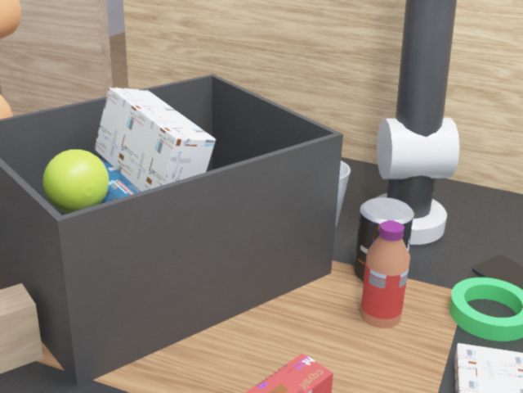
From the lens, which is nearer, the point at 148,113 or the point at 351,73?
the point at 148,113

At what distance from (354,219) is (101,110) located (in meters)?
0.446

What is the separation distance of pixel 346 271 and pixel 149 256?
0.350 metres

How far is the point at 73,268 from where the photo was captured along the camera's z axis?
76.7cm

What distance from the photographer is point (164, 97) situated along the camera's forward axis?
1.110 meters

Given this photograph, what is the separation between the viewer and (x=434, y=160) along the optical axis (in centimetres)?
108.0

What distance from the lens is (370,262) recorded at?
3.007ft

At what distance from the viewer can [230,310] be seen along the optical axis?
37.39 inches

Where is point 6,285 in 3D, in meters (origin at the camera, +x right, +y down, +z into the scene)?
(-0.340, 0.118, 0.966)

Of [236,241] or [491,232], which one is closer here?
[236,241]

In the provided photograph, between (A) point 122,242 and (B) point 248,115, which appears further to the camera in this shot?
(B) point 248,115

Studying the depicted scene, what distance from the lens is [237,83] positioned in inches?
57.16

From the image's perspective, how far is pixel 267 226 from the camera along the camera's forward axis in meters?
0.932

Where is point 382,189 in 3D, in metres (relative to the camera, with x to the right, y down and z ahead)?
(0.217, -0.013, 1.303)

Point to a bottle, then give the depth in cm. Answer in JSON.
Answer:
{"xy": [385, 277], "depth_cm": 91.1}

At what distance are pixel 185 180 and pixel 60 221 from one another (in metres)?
0.153

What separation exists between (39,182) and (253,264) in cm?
33.7

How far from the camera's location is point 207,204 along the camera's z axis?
85.2cm
